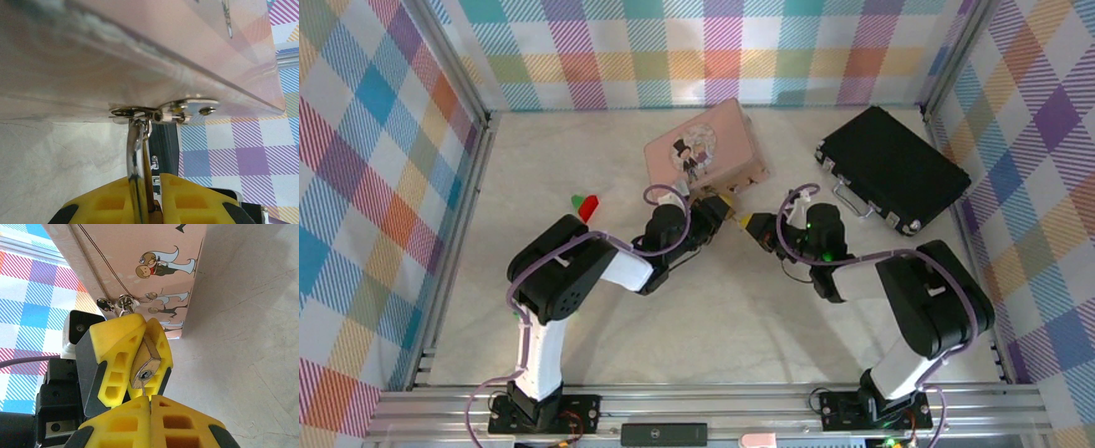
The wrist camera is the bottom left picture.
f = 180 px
Looking at this photo, what's the depth of the pink box at (154,271)?
Answer: It's about 12.6 cm away.
Looking at this photo, what's the depth of the thin key at (143,388)?
Answer: It's about 12.5 cm away.
Looking at this photo, what's the depth of the point at (222,320)?
Answer: It's about 19.6 cm away.
Looking at this photo, what's the depth of the point at (223,315)?
Answer: It's about 19.6 cm away.
Looking at this photo, what's the depth of the point at (183,336)?
Answer: It's about 26.3 cm away.
